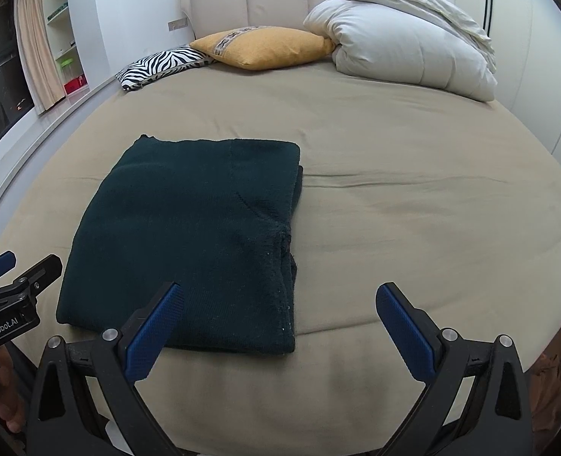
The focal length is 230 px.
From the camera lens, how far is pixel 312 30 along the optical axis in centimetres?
60.2

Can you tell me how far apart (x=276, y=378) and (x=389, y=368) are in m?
0.087

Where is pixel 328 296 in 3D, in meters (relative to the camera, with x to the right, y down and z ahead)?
(0.039, 0.057, 0.185)

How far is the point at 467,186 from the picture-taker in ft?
0.865

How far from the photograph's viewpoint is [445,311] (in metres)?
0.167

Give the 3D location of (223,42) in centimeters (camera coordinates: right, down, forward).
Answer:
(-18.1, -57.4, 54.2)

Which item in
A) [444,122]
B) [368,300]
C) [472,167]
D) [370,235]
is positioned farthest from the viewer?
[444,122]

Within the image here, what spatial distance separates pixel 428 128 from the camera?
13.96 inches

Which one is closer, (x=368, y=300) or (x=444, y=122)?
(x=368, y=300)

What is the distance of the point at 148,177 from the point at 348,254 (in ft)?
0.760

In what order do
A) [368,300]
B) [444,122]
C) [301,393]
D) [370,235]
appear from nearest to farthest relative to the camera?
[301,393]
[368,300]
[370,235]
[444,122]

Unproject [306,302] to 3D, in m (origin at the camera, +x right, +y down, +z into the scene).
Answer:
(0.021, 0.061, 0.183)

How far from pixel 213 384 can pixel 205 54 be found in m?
0.907

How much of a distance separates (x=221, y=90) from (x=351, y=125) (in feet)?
1.022

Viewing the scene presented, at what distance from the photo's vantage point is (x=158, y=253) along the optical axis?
0.177 meters

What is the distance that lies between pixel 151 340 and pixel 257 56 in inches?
25.28

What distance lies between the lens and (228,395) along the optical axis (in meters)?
0.138

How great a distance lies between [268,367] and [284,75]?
61.4cm

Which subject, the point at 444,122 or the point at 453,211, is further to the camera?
the point at 444,122

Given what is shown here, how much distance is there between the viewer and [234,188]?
0.222 m

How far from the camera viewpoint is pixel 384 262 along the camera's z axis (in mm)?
202

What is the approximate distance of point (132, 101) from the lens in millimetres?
487
